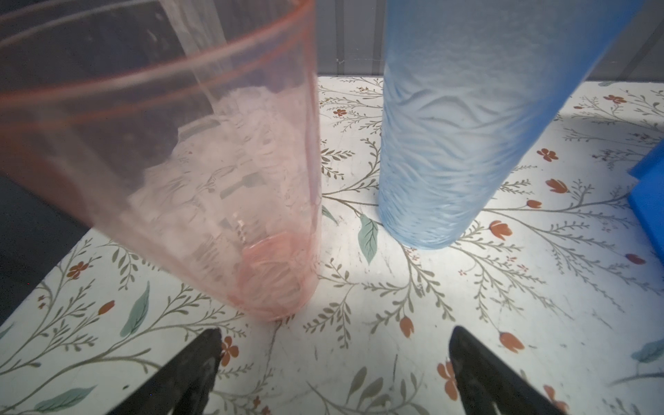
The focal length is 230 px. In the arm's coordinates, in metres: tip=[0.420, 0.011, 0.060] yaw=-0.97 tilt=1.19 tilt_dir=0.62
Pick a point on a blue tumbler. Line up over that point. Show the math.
Blue tumbler: pixel (449, 143)
Where the gripper would land: (335, 366)
Offset right in the picture ≈ 0.054 m
Offset up in the picture ≈ 0.059 m
Picture right, in the arm's axes = (cos(yaw), sin(yaw)) = (cos(-0.97), sin(-0.97)) = (0.565, -0.825)
Picture up, in the arm's axes = (-sin(yaw), cos(yaw)) = (0.825, 0.565)
Move = offset right × picture right + offset up × picture up = 0.054 × (0.565, -0.825) + 0.059 × (0.825, 0.565) = (0.079, -0.011) m
Goal = tip + move = (0.420, 0.011) + (0.079, -0.011) = (0.499, 0.000) m
Length of the move = √(0.079² + (-0.011)²) = 0.080 m
Lined up already (within 0.02 m)? 0.080 ≥ 0.02, so no
